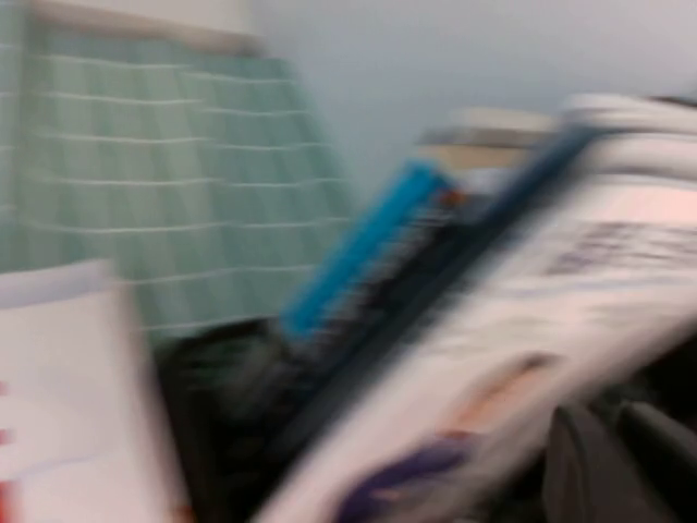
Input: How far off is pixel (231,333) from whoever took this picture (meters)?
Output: The depth is 0.379 metres.
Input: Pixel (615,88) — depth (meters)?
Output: I'd estimate 0.399 metres.
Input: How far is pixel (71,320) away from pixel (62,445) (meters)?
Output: Around 0.071 metres, point to point.
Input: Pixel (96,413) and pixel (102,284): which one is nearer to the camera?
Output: Pixel (96,413) is closer.
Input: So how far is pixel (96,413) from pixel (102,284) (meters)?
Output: It's about 0.085 metres.
